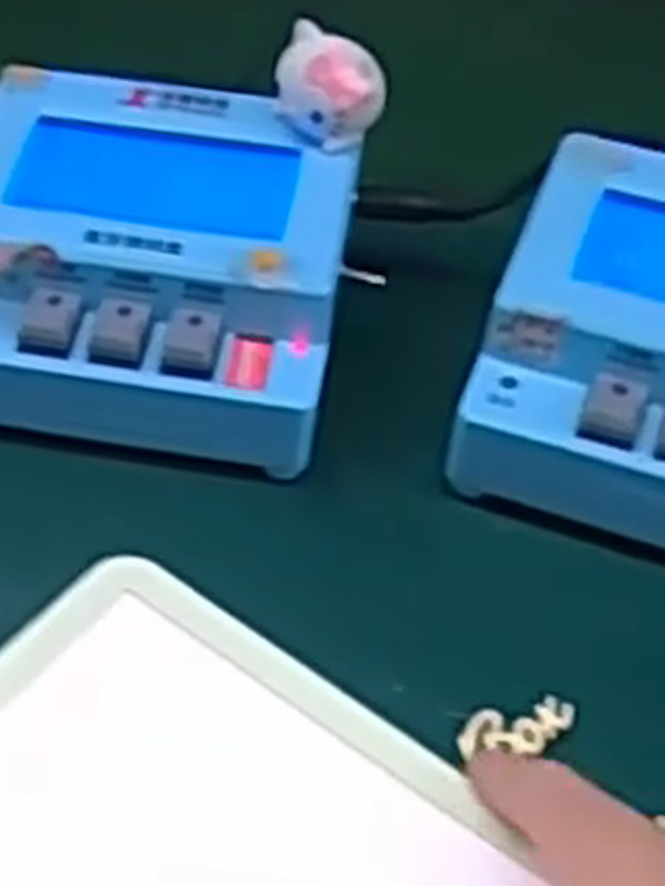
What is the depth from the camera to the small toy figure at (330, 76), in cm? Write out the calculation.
Edges: (276, 62), (383, 113)
Real size parallel to the image plane ≈ 3.1 cm
Size in the image = √((383 - 276)² + (113 - 62)²) = 119 px
Focal length ≈ 1570 px
Distance from the camera = focal length × real size / size in the image = 1570 × 3.1 / 119 = 40.9 cm
